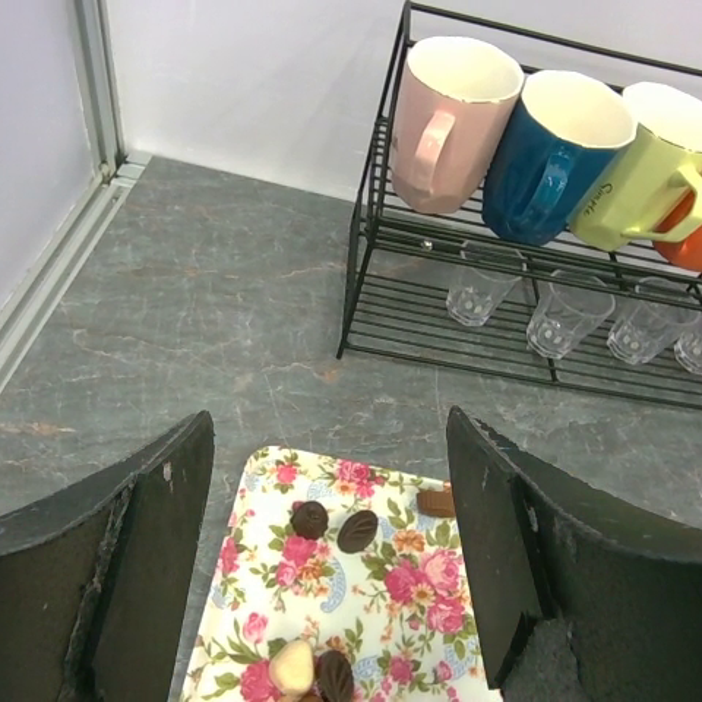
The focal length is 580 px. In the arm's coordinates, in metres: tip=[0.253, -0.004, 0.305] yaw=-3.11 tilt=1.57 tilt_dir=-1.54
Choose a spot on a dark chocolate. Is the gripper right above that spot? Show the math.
Dark chocolate: pixel (359, 530)
Going straight down, the gripper lands at: (256, 663)
Error right in the image ~ 0.068 m
Error up in the image ~ 0.091 m
Image right, in the arm's axes = (cos(yaw), sin(yaw)) = (cos(-3.11), sin(-3.11)) = (-1.000, -0.032)
Image up, in the arm's axes = (-sin(yaw), cos(yaw)) = (0.032, -1.000)
Move = error right * image right + error up * image up = 0.068 * (-1.000, -0.032) + 0.091 * (0.032, -1.000) = (-0.065, -0.093) m
Goal = tip + move = (0.253, -0.004) + (-0.065, -0.093) = (0.188, -0.097) m
Distance to move = sqrt((-0.065)**2 + (-0.093)**2) = 0.113 m
Lined up (within 0.02 m)? 0.113 >= 0.02, so no
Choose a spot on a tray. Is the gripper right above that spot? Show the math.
Tray: pixel (391, 606)
Going straight down, the gripper lands at: (256, 663)
Error right in the image ~ 0.092 m
Error up in the image ~ 0.040 m
Image right, in the arm's axes = (cos(yaw), sin(yaw)) = (cos(-3.11), sin(-3.11)) = (-1.000, -0.032)
Image up, in the arm's axes = (-sin(yaw), cos(yaw)) = (0.032, -1.000)
Move = error right * image right + error up * image up = 0.092 * (-1.000, -0.032) + 0.040 * (0.032, -1.000) = (-0.091, -0.043) m
Goal = tip + move = (0.253, -0.004) + (-0.091, -0.043) = (0.162, -0.047) m
Distance to move = sqrt((-0.091)**2 + (-0.043)**2) = 0.101 m
Lined up (within 0.02 m)? 0.101 >= 0.02, so no
